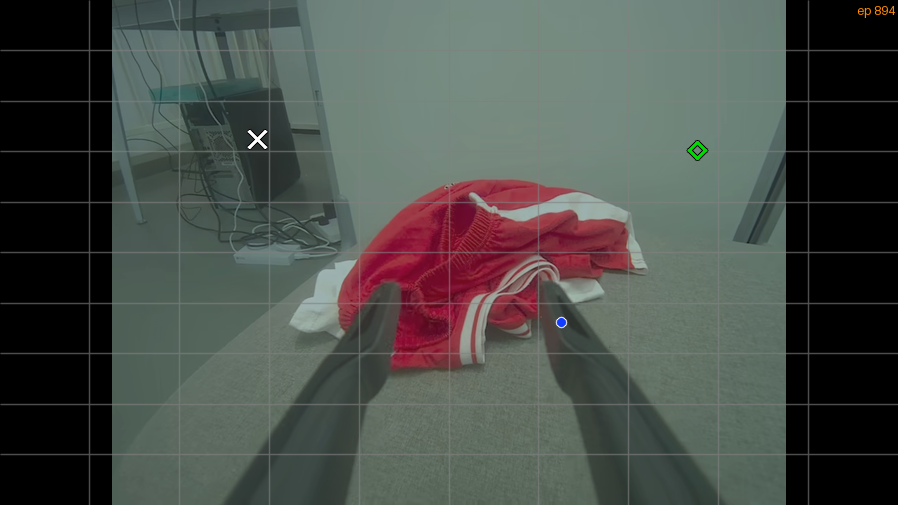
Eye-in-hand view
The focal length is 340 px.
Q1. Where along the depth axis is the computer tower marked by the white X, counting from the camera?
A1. 153.0 cm

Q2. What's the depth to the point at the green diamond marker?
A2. 62.9 cm

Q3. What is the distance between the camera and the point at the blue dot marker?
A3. 8.3 cm

